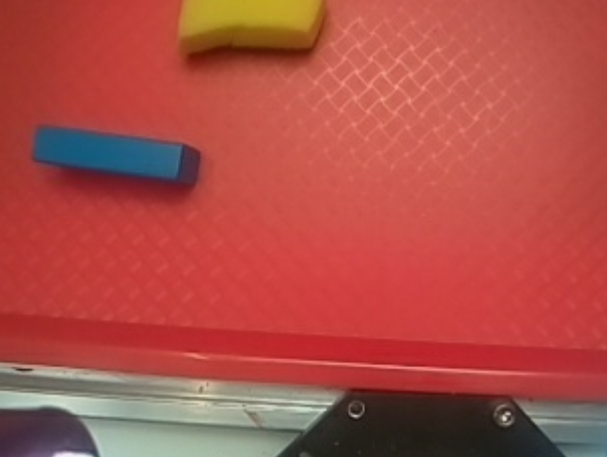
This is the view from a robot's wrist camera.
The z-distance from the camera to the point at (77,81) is 299 millimetres.
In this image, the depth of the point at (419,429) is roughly 264 millimetres.
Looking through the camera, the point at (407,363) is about 274 millimetres away.
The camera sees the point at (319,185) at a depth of 289 millimetres.
